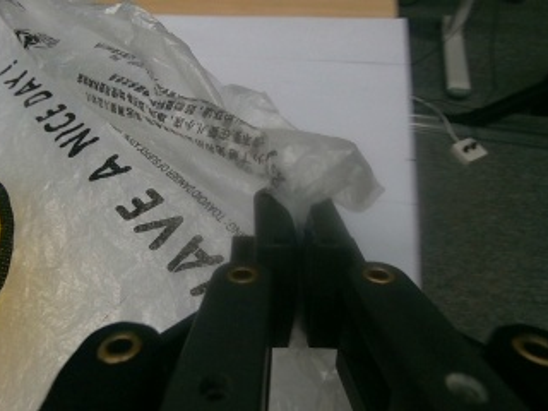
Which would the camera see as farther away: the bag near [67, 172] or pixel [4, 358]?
bag near [67, 172]
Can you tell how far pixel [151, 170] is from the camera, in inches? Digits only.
6.2
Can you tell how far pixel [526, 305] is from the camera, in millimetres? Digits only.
886
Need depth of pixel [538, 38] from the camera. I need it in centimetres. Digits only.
144.6
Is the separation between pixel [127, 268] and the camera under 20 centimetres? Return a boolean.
true
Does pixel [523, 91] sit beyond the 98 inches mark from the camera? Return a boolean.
false
